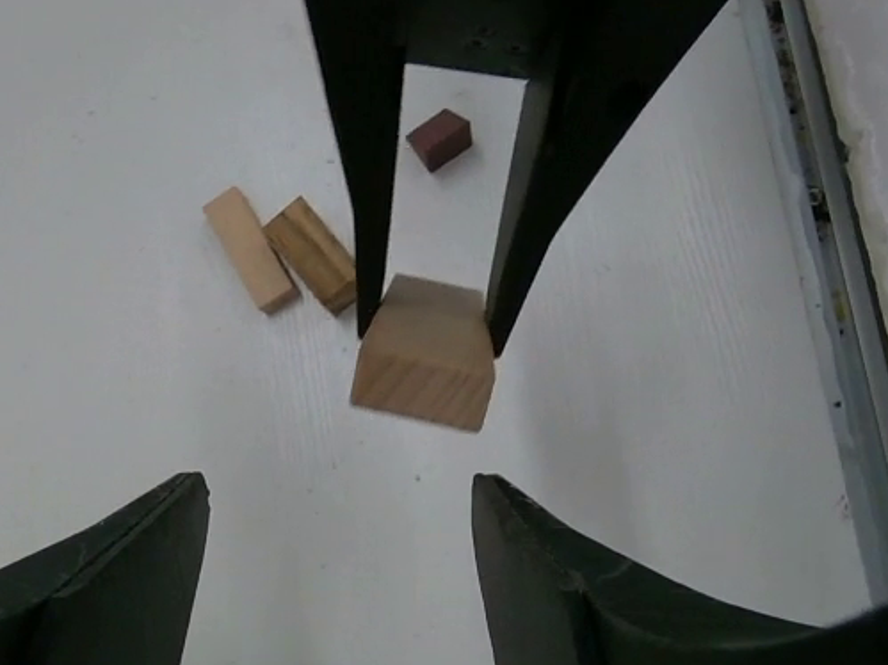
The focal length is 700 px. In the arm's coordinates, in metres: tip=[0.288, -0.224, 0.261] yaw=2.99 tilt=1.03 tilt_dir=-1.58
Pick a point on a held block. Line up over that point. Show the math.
Held block: pixel (422, 349)
Spot straight below the gripper: (450, 498)
Gap right in the image ≈ 0.019 m, ignoring height (the point only appears left of the landing spot because of the viewpoint)
Gap up in the image ≈ 0.031 m
Image right, in the arm's axes = (cos(yaw), sin(yaw)) = (cos(2.99), sin(2.99)) = (-0.989, 0.151)
Image up, in the arm's axes = (-sin(yaw), cos(yaw)) = (-0.151, -0.989)
Move = gap right · image right + gap up · image up = 0.019 · (-0.989, 0.151) + 0.031 · (-0.151, -0.989) = (-0.023, -0.028) m
Goal = tip + move = (0.288, -0.224) + (-0.023, -0.028) = (0.265, -0.252) m
Distance to move = √((-0.023)² + (-0.028)²) = 0.036 m
Lined up before moving (within 0.02 m)? 0.036 ≥ 0.02, so no
